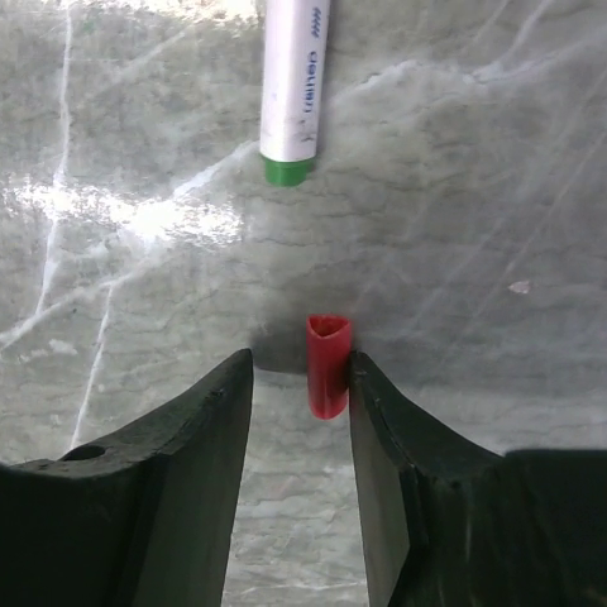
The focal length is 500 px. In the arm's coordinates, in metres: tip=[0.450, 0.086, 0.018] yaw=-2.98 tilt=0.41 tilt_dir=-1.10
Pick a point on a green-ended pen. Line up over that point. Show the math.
Green-ended pen: at (294, 89)
Going straight down, the gripper lands at: (299, 357)
Offset right in the image ≈ 0.002 m
Offset up in the image ≈ 0.077 m
Image right, in the arm's axes = (cos(yaw), sin(yaw)) = (cos(-2.98), sin(-2.98)) = (-0.987, -0.161)
Image up, in the arm's axes = (-sin(yaw), cos(yaw)) = (0.161, -0.987)
Move = offset right × image right + offset up × image up = 0.002 × (-0.987, -0.161) + 0.077 × (0.161, -0.987) = (0.010, -0.076) m
Goal = tip + move = (0.450, 0.086) + (0.010, -0.076) = (0.460, 0.010) m
Length of the move = √(0.010² + (-0.076)²) = 0.077 m
Lined up before the move (within 0.02 m)? 0.077 ≥ 0.02, so no
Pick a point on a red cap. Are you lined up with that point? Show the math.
Red cap: at (328, 364)
Going straight down, the gripper lands at: (299, 357)
Offset right in the image ≈ 0.009 m
Offset up in the image ≈ 0.002 m
Image right, in the arm's axes = (cos(yaw), sin(yaw)) = (cos(-2.98), sin(-2.98)) = (-0.987, -0.161)
Image up, in the arm's axes = (-sin(yaw), cos(yaw)) = (0.161, -0.987)
Move = offset right × image right + offset up × image up = 0.009 × (-0.987, -0.161) + 0.002 × (0.161, -0.987) = (-0.009, -0.003) m
Goal = tip + move = (0.450, 0.086) + (-0.009, -0.003) = (0.441, 0.083) m
Length of the move = √((-0.009)² + (-0.003)²) = 0.009 m
Lined up (within 0.02 m)? 0.009 < 0.02, so yes
